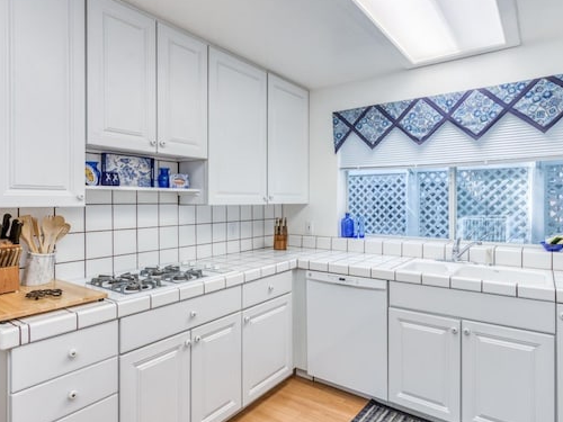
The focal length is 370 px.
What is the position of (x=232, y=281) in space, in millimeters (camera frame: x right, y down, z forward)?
(-270, 398, 2077)

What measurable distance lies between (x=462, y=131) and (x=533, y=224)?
0.77 m

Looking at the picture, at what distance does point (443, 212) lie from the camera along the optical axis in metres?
2.69

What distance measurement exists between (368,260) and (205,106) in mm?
1486

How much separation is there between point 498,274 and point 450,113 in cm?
113

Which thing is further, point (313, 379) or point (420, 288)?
point (313, 379)

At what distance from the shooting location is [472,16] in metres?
1.97

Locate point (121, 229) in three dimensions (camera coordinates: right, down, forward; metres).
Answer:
(-0.92, 0.11, 2.18)

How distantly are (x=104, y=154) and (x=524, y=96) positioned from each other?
8.26 feet

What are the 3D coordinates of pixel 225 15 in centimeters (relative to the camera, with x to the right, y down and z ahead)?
(-30, -105, 201)

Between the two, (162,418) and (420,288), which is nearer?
(162,418)

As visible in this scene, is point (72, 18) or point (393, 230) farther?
point (393, 230)

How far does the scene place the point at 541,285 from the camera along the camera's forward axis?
185 cm

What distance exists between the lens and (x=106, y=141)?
1839 millimetres

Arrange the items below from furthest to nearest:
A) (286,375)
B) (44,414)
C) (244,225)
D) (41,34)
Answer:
(244,225) > (286,375) > (41,34) > (44,414)

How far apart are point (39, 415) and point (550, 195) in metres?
2.85

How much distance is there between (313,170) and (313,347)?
4.85ft

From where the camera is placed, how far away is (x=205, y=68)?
7.55 ft

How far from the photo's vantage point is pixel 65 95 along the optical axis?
5.53 feet

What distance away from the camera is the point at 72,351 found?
142 cm

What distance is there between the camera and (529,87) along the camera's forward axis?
7.23 feet

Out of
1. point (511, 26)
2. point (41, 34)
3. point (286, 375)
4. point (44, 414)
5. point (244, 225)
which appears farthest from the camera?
point (244, 225)

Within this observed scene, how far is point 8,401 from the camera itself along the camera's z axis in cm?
127
